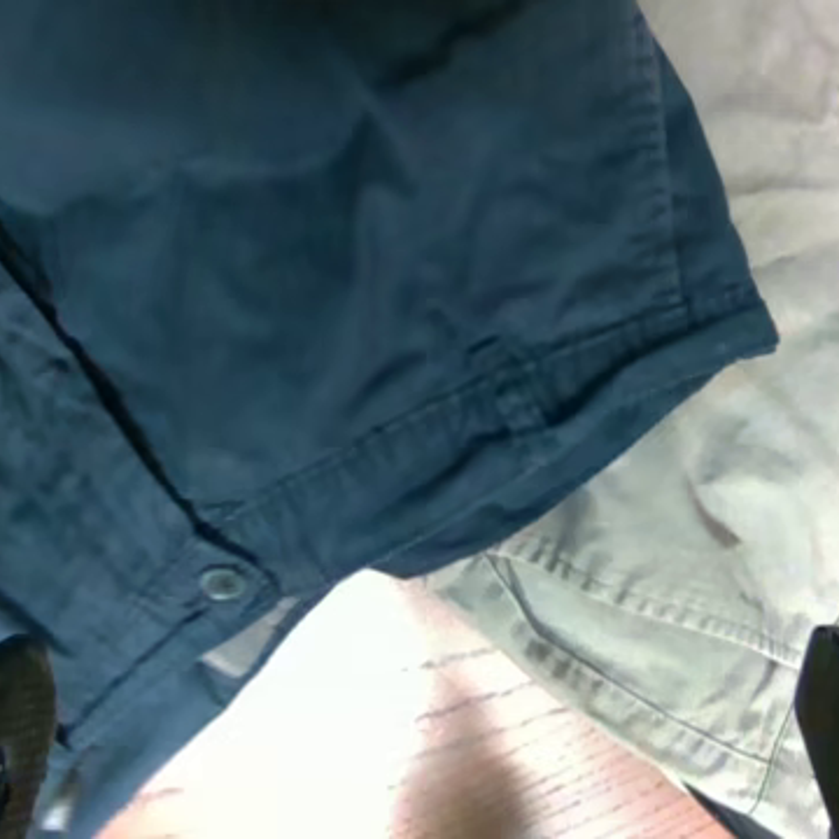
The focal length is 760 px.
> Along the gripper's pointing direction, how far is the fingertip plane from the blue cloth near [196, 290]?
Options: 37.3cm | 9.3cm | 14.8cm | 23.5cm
14.8cm
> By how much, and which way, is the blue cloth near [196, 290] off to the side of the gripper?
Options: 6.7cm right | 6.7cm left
6.7cm left
